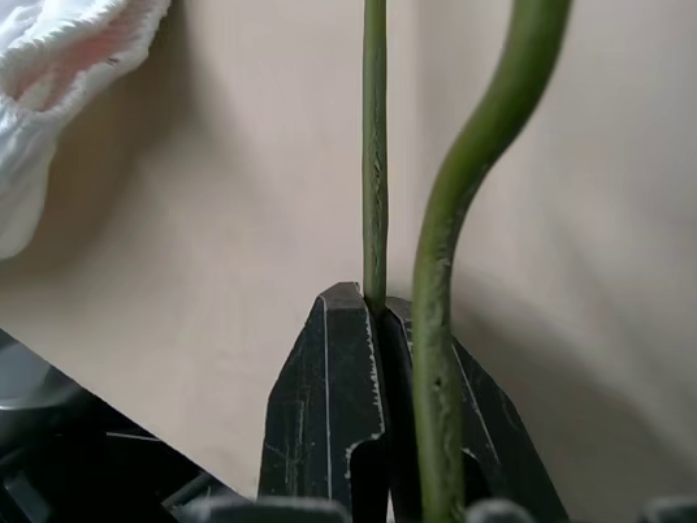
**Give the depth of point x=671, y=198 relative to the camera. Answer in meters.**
Approx. 0.083 m.

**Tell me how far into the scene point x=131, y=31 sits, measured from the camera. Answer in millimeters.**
Approx. 128 mm.

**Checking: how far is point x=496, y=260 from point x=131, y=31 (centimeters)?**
Approx. 10.5 cm.

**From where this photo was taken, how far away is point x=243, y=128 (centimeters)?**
Approx. 12.1 cm.

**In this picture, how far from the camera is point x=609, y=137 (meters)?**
Approx. 0.087 m.

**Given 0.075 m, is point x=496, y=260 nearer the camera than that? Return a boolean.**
False

